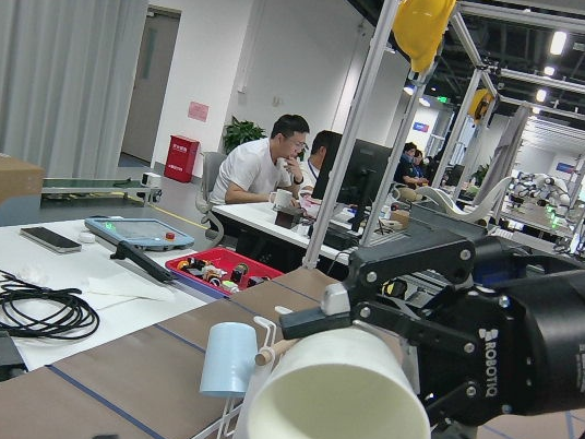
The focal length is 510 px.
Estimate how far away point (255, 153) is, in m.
2.860
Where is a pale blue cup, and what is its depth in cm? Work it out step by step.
Location: (231, 347)
Endpoints: (223, 397), (237, 322)
Span in pixels = sqrt((237 - 223)^2 + (397 - 322)^2) = 76 px
True span ≈ 9.6 cm
Depth = focal length * true span / span in pixels = 510 * 9.6 / 76 = 64.4 cm
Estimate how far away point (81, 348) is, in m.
0.926
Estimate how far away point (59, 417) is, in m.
0.626
